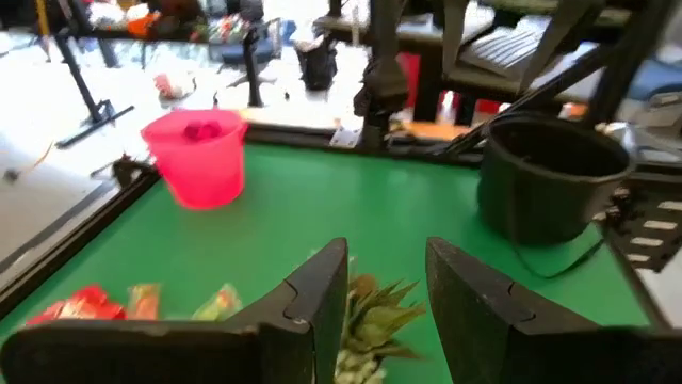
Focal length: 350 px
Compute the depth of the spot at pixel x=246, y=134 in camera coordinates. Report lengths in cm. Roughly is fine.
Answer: The spot at pixel x=246, y=134 sits about 71 cm away.
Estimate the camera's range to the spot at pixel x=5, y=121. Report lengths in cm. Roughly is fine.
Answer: That's 265 cm.
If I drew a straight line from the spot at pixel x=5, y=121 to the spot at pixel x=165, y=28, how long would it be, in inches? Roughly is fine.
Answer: roughly 75 in
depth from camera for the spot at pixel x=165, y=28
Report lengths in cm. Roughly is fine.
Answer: Looks like 181 cm.
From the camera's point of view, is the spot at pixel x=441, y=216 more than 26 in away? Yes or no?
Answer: No.
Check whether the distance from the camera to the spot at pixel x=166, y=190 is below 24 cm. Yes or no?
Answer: No.
